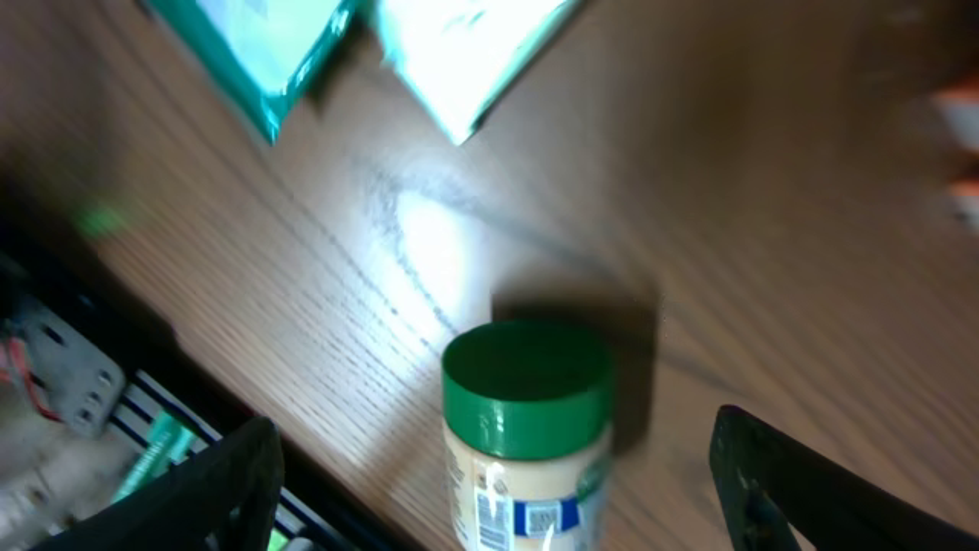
To bring the tool in line with the jar at [526, 414], nudge it right.
The fingertips would draw level with the jar at [526, 414] after a forward move of 6.2 cm.
